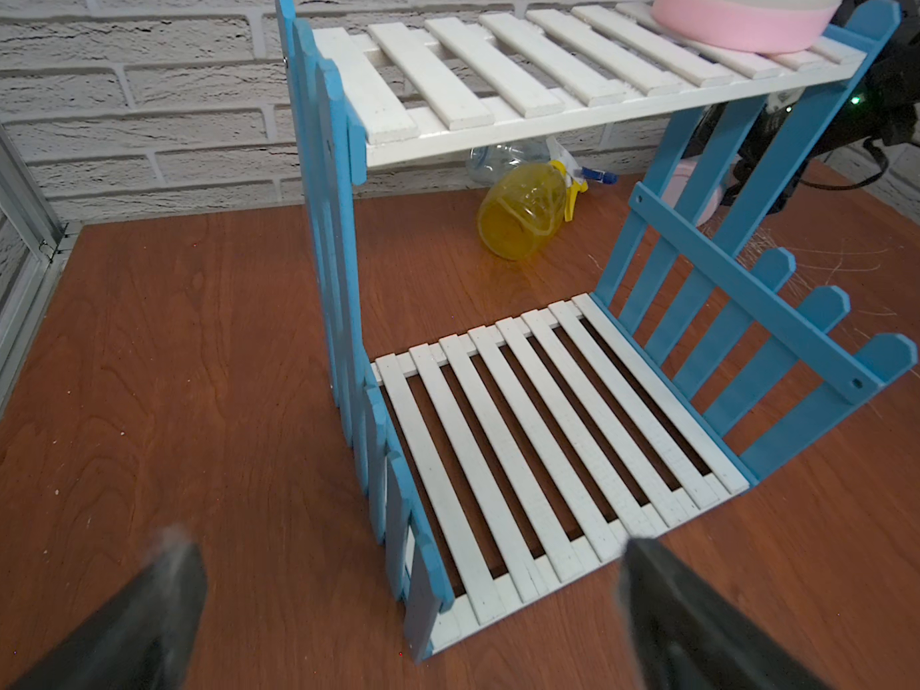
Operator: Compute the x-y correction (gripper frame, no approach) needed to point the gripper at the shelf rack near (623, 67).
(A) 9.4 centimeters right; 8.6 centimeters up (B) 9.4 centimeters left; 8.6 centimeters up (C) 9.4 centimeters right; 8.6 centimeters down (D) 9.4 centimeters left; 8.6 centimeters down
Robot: (A) 9.4 centimeters right; 8.6 centimeters up
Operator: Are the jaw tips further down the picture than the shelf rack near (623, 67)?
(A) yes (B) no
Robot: (A) yes
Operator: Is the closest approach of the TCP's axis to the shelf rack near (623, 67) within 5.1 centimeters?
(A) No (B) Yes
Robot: (A) No
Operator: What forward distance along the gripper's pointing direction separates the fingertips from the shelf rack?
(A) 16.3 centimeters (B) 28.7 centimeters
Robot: (A) 16.3 centimeters
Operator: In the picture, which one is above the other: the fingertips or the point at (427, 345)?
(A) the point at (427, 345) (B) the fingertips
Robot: (A) the point at (427, 345)
